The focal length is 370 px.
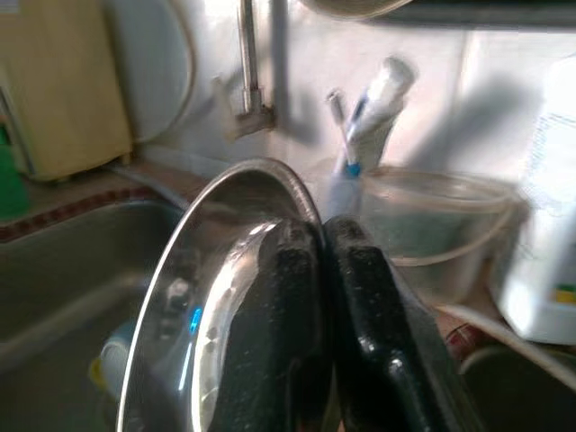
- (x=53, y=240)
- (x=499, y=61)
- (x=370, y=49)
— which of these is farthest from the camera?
(x=53, y=240)

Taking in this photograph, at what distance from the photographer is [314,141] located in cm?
43.4

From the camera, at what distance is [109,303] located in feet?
1.75

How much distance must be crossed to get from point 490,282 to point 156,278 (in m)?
0.26

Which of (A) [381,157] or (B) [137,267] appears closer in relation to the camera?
(A) [381,157]

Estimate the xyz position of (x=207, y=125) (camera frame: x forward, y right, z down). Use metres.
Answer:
(0.530, -0.119, -0.129)

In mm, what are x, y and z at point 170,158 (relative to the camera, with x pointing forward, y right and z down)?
(609, -199, -92)

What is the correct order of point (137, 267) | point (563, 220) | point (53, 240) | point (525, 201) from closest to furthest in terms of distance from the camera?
point (563, 220)
point (525, 201)
point (53, 240)
point (137, 267)

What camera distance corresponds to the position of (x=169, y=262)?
204mm

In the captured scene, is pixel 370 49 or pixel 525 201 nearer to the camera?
pixel 525 201

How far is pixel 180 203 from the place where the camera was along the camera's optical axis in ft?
1.63

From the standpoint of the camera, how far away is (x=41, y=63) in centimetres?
48.0

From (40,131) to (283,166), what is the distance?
50.5 centimetres

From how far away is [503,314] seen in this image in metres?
0.28

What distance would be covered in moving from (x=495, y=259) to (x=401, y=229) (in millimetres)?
89

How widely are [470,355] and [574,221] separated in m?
0.12

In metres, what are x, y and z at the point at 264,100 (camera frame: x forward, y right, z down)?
(0.435, -0.030, -0.136)

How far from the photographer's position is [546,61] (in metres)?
0.28

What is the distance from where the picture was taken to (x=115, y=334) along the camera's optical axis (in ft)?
1.11

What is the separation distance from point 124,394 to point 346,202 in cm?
24.6

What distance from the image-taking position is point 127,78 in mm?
600

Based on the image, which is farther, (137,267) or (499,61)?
(137,267)

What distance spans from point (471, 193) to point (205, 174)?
39.7 centimetres
